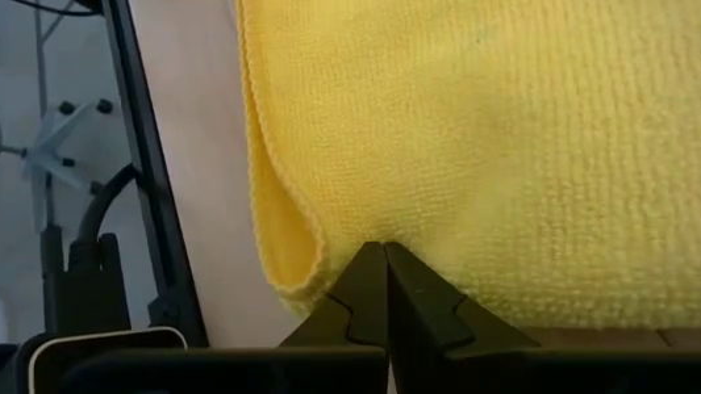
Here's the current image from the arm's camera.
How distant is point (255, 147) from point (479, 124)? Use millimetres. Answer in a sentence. Point (255, 147) lies at a distance from point (479, 124) of about 69 millimetres.
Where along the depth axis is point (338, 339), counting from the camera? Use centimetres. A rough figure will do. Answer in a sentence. Measured from the camera, point (338, 339) is 6 centimetres away.
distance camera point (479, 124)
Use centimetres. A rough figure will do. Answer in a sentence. The z-distance from the camera to point (479, 124) is 10 centimetres.
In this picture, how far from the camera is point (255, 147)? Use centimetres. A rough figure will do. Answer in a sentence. Point (255, 147) has a depth from the camera of 13 centimetres.
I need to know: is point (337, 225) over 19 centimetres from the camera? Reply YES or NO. NO.
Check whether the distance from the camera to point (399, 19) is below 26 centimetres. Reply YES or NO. YES.
